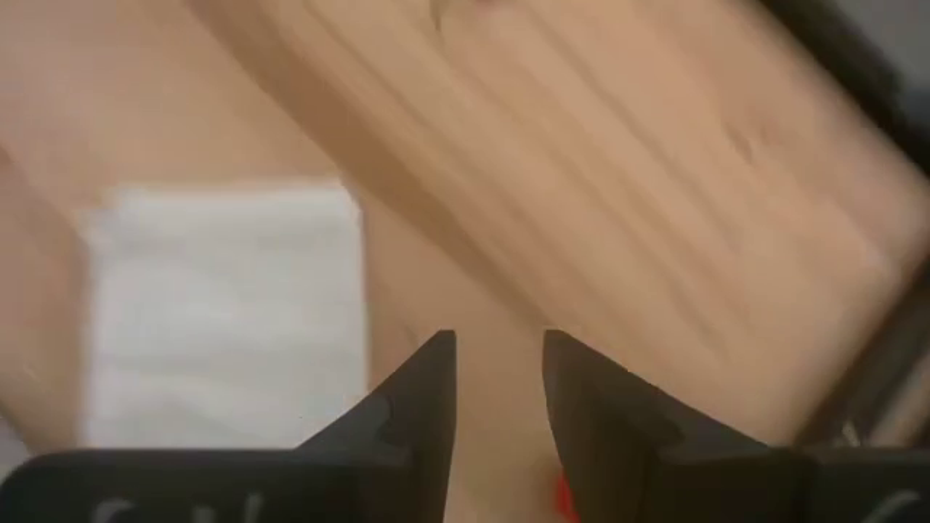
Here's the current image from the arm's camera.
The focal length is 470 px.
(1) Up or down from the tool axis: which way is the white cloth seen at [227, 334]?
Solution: Move down.
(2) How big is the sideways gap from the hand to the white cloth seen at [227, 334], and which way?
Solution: Estimate: 11.5 cm to the left.
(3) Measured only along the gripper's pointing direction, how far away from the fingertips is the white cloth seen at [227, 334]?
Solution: Around 8.8 cm to go.
